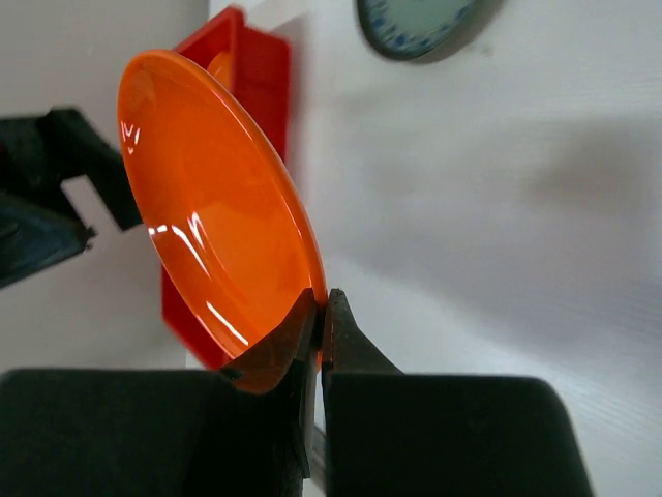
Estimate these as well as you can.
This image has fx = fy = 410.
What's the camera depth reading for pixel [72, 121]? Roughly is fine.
293 millimeters

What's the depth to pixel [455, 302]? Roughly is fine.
309 millimeters

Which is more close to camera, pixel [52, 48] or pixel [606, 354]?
pixel [606, 354]

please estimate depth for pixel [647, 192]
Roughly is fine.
210 millimeters

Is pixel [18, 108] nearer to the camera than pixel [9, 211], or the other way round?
pixel [9, 211]

